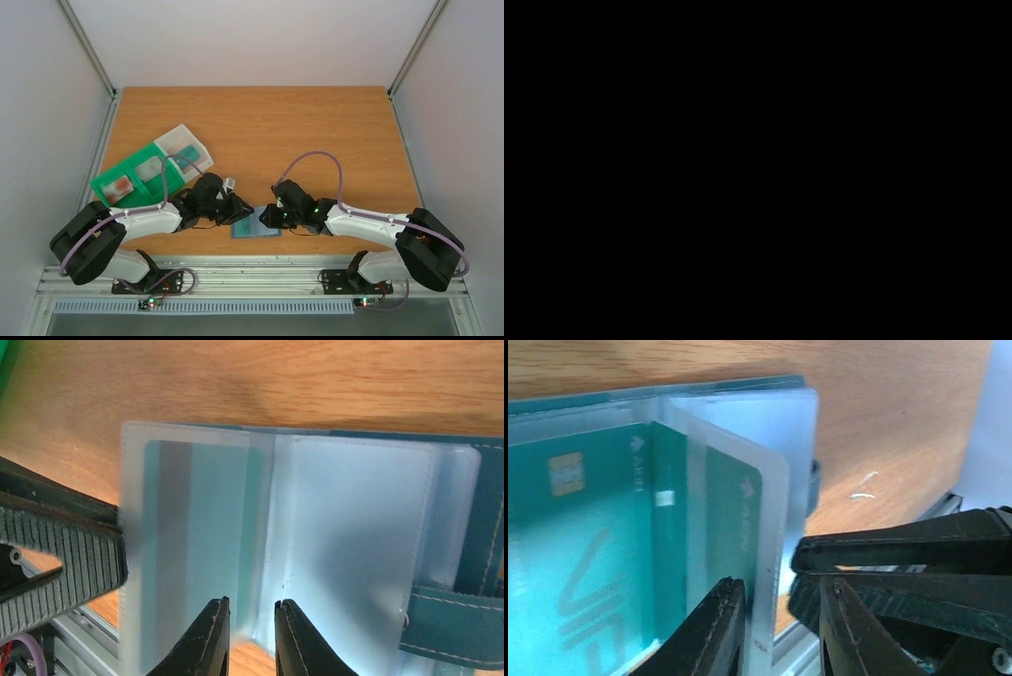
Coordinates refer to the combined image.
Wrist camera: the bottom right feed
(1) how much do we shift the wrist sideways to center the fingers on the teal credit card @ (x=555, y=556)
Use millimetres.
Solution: Something like 60 millimetres to the left.
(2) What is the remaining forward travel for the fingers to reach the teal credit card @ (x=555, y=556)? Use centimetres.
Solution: Around 0.8 centimetres to go.
